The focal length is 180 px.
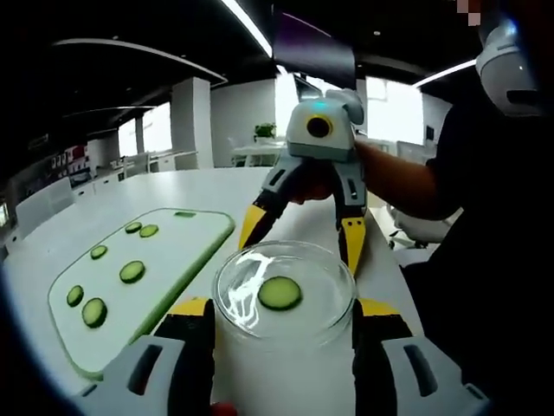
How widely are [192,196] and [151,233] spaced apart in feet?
0.621

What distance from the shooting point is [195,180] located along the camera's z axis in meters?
0.545

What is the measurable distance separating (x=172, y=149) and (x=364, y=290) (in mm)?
4983

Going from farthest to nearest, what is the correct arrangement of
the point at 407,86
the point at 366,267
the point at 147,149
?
the point at 147,149 → the point at 407,86 → the point at 366,267

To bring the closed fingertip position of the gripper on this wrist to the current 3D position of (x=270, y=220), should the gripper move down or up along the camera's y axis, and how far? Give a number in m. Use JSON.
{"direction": "up", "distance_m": 0.041}

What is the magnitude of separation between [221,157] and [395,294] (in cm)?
536.7

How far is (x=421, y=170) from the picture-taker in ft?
0.841

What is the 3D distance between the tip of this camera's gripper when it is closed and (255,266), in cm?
3.6

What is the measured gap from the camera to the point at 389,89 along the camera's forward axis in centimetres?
335.2

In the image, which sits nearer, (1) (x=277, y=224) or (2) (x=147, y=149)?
(1) (x=277, y=224)

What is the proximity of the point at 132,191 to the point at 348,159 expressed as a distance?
2.229 ft

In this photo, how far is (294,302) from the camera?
124 millimetres

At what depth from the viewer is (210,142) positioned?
422.0 cm

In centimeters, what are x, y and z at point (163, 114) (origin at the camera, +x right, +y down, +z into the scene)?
(-353.8, -284.1, 399.1)

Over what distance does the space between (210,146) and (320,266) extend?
15.841 ft

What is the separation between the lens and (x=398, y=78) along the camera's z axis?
304.6 centimetres

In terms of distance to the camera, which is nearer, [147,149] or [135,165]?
[135,165]

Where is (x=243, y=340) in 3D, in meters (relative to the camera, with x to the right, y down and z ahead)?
(-0.026, 0.085, 0.097)

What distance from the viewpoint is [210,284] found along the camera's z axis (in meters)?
0.144

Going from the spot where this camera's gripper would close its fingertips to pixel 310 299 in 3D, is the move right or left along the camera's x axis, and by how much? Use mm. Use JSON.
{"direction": "right", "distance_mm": 23}

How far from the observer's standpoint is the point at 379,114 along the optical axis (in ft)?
12.191

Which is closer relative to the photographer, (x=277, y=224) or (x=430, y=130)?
(x=277, y=224)

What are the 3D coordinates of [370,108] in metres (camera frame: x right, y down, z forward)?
(2.193, -2.584, 3.723)

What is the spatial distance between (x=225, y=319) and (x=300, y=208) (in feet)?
0.742

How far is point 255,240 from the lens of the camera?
7.21 inches

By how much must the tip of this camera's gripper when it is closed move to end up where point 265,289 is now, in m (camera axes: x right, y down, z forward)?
(-0.011, 0.011, 0.009)

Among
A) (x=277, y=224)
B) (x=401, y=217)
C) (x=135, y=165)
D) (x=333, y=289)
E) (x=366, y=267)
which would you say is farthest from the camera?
(x=135, y=165)
